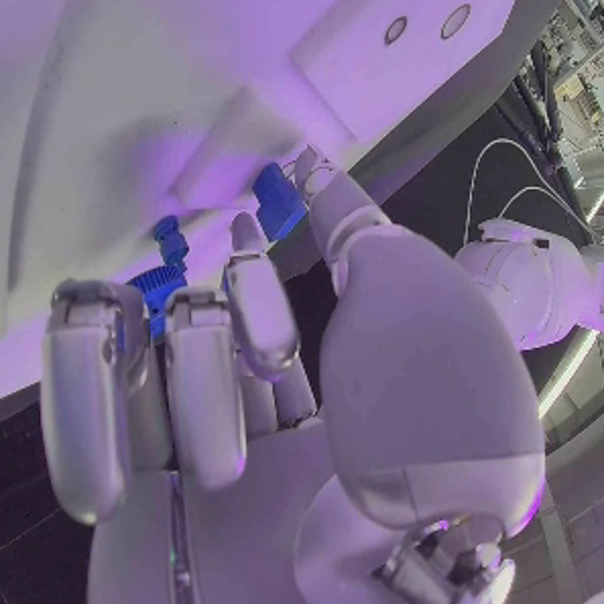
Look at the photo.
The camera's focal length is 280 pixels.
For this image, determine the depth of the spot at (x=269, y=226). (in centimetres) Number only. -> 13.4
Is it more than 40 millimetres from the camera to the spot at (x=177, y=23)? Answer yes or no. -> Yes
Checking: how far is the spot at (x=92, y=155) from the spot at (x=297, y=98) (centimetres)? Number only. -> 8.6
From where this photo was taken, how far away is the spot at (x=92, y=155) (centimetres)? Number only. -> 6.6
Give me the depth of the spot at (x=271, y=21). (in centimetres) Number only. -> 6.6
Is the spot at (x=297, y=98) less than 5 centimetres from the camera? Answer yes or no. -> No
